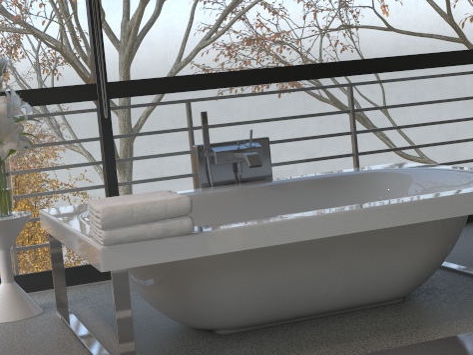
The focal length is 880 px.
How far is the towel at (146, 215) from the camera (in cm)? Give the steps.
Edges: (88, 223), (191, 209)
Physical span: about 36.4 cm
Apparent span = sqrt((191 - 88)^2 + (223 - 209)^2) = 104 px
Distance = focal length * physical span / apparent span = 880 * 36.4 / 104 = 308.0 cm
